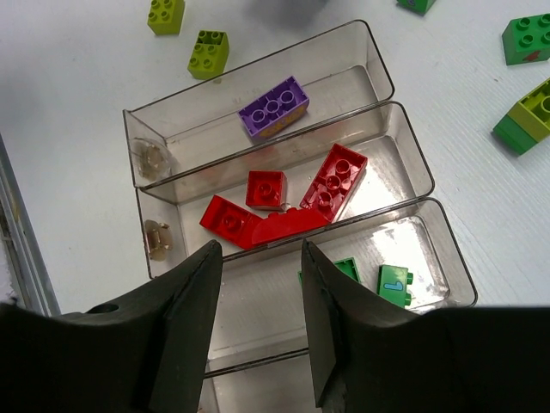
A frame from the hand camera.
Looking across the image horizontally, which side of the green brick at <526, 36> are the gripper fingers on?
left
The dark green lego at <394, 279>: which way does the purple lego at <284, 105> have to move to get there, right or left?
right
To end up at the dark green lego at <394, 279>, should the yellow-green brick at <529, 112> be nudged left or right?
left
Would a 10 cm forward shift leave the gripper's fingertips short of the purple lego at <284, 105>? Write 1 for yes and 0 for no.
1
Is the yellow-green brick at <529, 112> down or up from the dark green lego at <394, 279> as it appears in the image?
up
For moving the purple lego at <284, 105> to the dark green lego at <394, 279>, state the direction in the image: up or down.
down
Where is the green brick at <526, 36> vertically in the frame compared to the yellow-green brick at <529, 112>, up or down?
up
